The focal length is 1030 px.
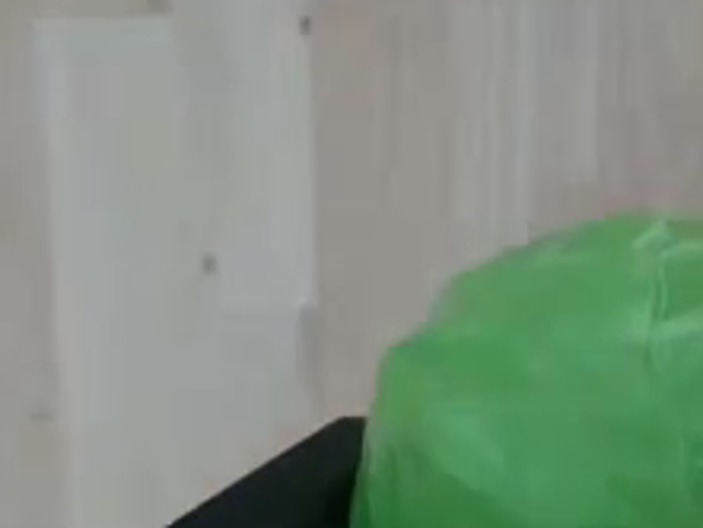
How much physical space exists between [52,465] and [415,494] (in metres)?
0.317

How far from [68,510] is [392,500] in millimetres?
315

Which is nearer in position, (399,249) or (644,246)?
(644,246)

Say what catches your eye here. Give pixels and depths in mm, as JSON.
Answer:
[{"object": "green ball", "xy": [644, 500], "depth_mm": 68}]

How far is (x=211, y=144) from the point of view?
0.350 metres

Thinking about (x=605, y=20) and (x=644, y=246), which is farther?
(x=605, y=20)

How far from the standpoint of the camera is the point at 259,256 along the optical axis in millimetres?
348

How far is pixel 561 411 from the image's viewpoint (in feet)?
0.239

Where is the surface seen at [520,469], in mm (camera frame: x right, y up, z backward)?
(12, -15, -72)

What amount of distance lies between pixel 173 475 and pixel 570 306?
300mm

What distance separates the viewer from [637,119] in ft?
1.022

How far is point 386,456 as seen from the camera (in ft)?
0.272

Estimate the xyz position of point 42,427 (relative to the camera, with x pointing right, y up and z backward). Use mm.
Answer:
(-102, -56, -373)

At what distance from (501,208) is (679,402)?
258 millimetres

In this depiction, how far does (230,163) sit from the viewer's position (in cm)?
34.9

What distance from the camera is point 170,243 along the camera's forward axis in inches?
14.03

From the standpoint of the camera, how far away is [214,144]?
1.148 ft
